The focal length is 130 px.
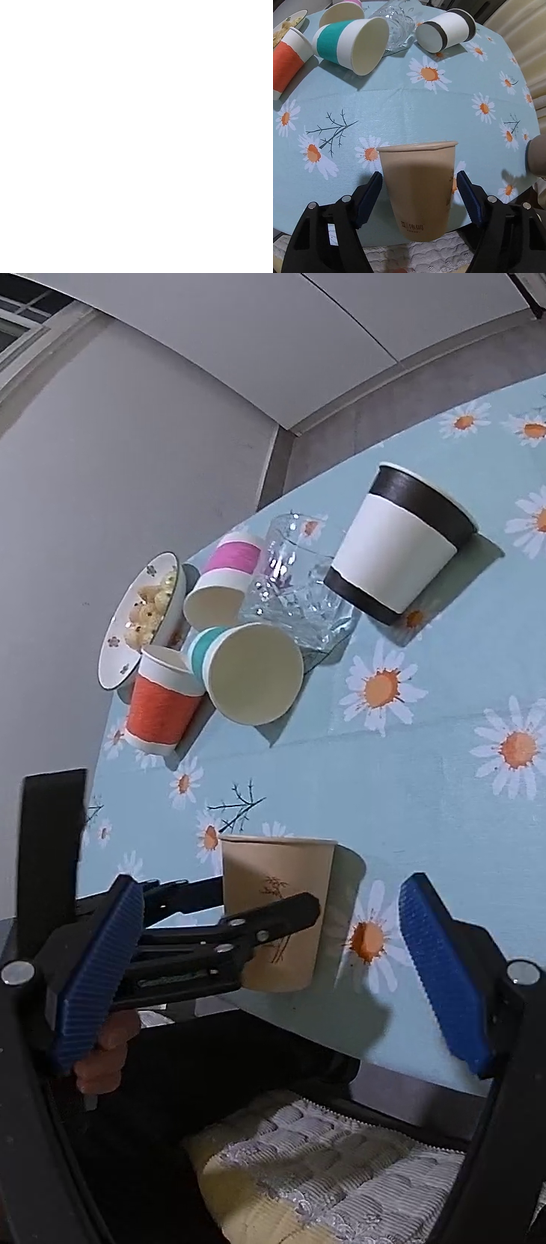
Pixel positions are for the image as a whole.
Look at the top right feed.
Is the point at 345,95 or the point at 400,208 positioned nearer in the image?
the point at 400,208

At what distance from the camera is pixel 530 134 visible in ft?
0.691

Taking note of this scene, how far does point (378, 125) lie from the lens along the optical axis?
0.480 ft

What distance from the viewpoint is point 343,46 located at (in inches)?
3.72

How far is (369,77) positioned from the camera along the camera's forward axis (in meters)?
0.154

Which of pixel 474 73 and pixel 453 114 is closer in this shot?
pixel 453 114

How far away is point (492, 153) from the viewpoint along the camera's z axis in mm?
174

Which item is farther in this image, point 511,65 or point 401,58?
point 511,65

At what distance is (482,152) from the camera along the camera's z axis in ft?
0.557

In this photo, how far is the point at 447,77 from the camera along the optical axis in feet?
0.587

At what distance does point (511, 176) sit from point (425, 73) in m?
0.235

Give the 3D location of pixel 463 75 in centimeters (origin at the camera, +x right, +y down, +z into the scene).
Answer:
(8.9, -10.4, 18.7)

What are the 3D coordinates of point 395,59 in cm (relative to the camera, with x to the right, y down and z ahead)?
(-2.3, -11.2, 16.6)

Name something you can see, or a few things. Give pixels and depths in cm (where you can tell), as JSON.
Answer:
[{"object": "glass", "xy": [396, 23]}, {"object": "black-banded cup", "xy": [445, 29]}, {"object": "brown cup", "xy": [419, 189], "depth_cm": 8.3}, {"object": "counter", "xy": [399, 109], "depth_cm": 15.5}, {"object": "teal cup", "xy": [350, 44], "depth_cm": 9.1}, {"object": "orange cup", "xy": [283, 63]}]

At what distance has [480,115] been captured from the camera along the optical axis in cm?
18.0

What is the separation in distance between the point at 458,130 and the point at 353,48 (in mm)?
160

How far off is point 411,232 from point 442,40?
0.229 m

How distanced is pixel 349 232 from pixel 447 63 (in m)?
0.236
